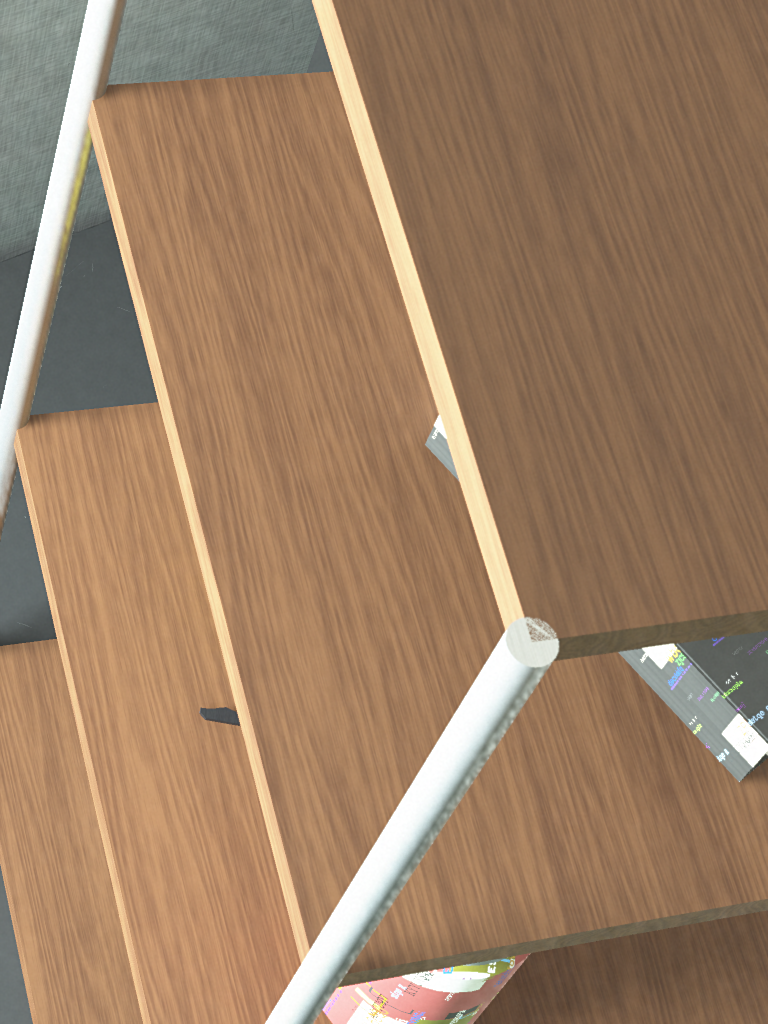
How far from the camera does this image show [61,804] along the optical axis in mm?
1414

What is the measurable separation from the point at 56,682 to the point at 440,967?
59.8 centimetres

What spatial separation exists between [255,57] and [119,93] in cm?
57.0

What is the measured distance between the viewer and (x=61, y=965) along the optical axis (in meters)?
1.369

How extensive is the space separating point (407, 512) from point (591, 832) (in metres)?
0.137

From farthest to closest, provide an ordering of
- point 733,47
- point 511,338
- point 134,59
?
point 134,59 → point 733,47 → point 511,338

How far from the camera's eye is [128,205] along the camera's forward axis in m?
0.999

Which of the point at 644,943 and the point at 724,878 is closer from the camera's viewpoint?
the point at 724,878

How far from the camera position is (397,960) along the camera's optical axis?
87.3 centimetres

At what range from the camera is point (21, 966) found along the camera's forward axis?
1377 millimetres

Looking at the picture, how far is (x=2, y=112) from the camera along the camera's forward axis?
1472 mm

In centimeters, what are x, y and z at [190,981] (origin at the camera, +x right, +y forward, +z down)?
(-8.3, 111.7, 20.1)

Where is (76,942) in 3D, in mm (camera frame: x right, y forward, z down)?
(-162, 1377, 227)

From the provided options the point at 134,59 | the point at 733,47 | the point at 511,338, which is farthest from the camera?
the point at 134,59

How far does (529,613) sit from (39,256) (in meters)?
0.510

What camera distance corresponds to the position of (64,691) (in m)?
1.447

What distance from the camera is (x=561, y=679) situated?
94.2 cm

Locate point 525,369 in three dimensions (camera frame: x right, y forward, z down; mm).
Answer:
(38, 694, -38)

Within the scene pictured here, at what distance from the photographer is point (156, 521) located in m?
1.224

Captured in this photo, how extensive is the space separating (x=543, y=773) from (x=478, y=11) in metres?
0.292

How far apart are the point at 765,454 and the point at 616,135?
0.352 feet

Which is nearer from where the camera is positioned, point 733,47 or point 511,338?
point 511,338

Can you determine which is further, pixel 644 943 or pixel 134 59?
pixel 134 59
